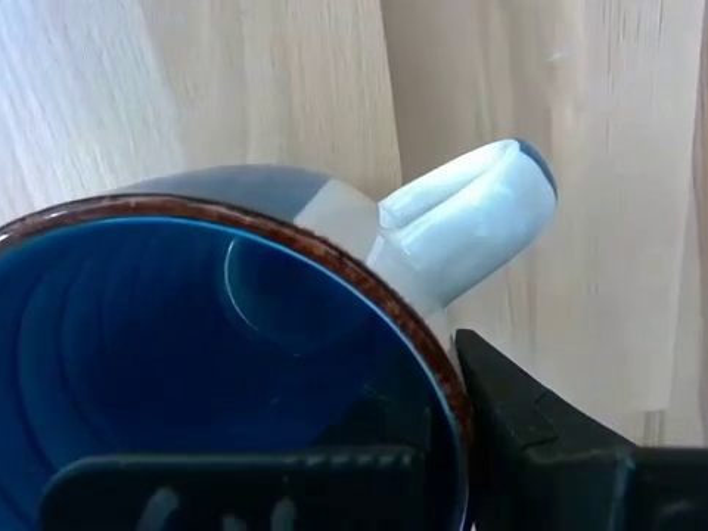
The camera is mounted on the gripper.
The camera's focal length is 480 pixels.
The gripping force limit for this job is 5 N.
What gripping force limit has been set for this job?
The gripping force limit is set to 5 N.

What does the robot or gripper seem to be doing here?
Grasping a mug by its rim

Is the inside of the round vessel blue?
Yes, its inside is a deep blue.

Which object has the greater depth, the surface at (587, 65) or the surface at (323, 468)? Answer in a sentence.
The surface at (587, 65) is the more distant one.

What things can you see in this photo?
A mug, black gripper fingers, a wooden surface

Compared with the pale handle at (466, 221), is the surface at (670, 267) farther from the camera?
Yes.

